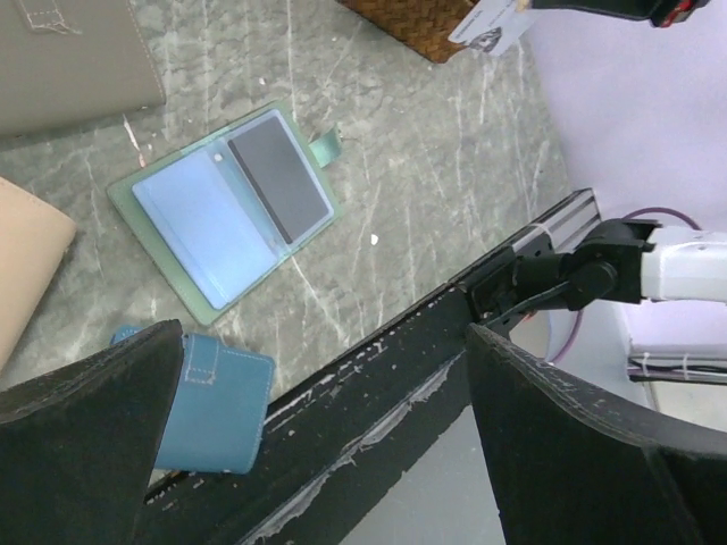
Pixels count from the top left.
Operator: I need to know which is nearer the camera, the spot at pixel (241, 193) or the spot at pixel (433, 380).
(A) the spot at pixel (433, 380)
(B) the spot at pixel (241, 193)
Robot: (B)
Operator: If I drew a straight line from the spot at pixel (222, 495) to the spot at pixel (241, 193), how long would it be?
(A) 20 centimetres
(B) 37 centimetres
(C) 68 centimetres
(D) 125 centimetres
Robot: (A)
Operator: Can you measure the spot at pixel (433, 380) to the spot at pixel (660, 25)?
(A) 33 centimetres
(B) 15 centimetres
(C) 49 centimetres
(D) 22 centimetres
Robot: (A)
Operator: How far from the camera would you say the spot at pixel (144, 300) is?
(A) 15 centimetres
(B) 30 centimetres
(C) 7 centimetres
Robot: (B)
Operator: The spot at pixel (222, 495) is how far from the camera?
(A) 32 centimetres
(B) 18 centimetres
Robot: (A)
